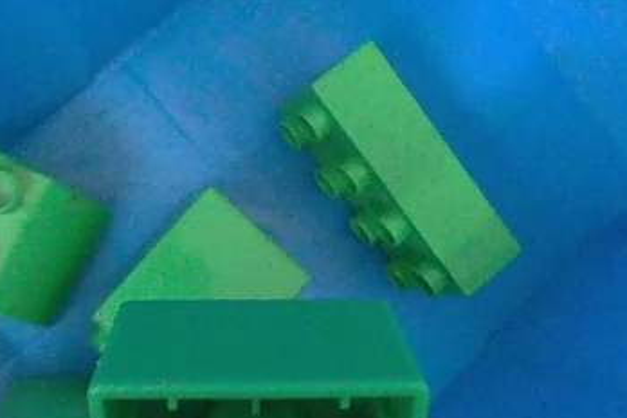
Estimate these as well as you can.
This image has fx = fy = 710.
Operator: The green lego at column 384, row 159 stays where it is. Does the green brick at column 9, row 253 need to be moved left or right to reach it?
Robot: right
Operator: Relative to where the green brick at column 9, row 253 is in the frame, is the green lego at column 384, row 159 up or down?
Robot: up
